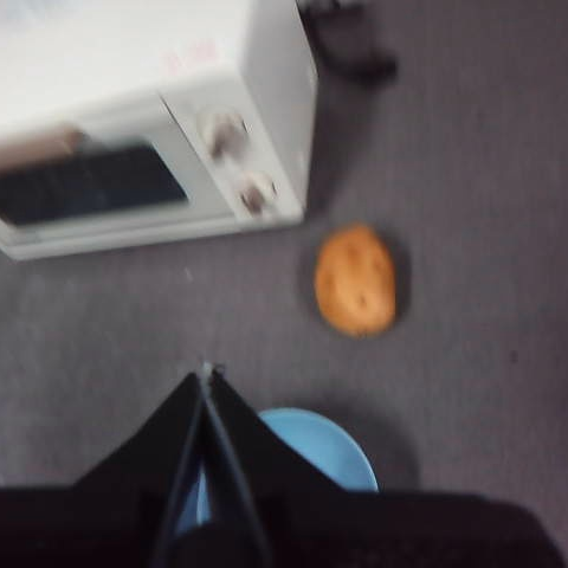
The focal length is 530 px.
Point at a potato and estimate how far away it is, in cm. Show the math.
Pixel: (355, 278)
Edge pixels: (352, 226), (357, 335)
Size in pixels = √((357 − 352)² + (335 − 226)²) = 109 px
True size ≈ 8.9 cm
Distance from the camera = focal length × true size / size in pixels = 530 × 8.9 / 109 = 43.3 cm
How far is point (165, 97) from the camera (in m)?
0.389
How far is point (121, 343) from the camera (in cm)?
54.0
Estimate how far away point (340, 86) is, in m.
0.597
